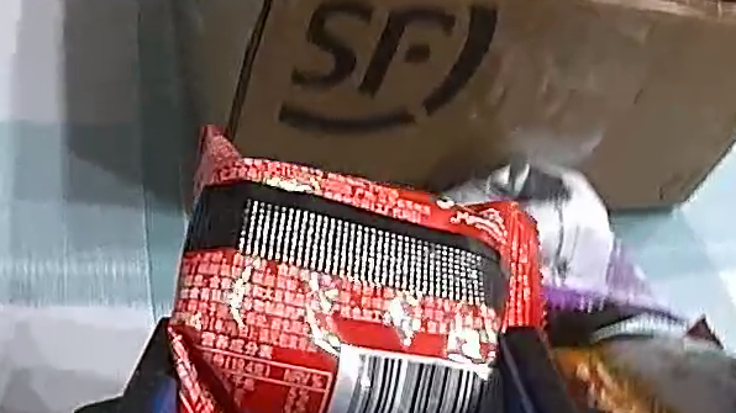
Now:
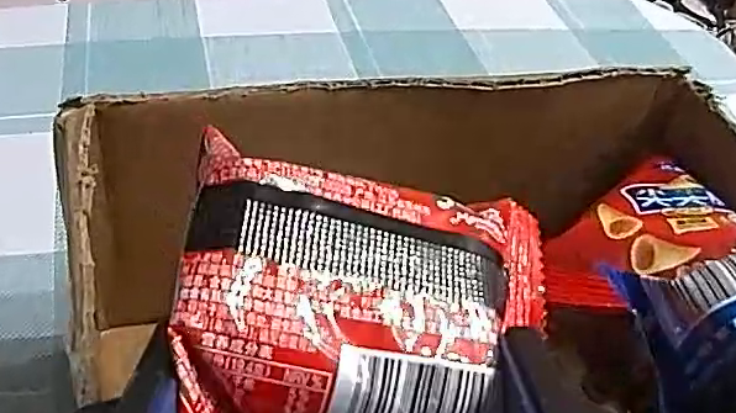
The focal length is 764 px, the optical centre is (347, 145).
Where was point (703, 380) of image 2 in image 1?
moved
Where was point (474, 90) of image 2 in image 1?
out of view
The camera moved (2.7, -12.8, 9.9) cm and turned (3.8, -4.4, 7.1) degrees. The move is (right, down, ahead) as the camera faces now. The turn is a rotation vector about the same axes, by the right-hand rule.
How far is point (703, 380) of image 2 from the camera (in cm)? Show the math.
Same point in image 1: it moved, so can't triangulate
Depth ≈ 12.9 cm
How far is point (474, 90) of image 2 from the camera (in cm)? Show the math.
Same point in image 1: out of view, so can't triangulate
Depth ≈ 22.6 cm
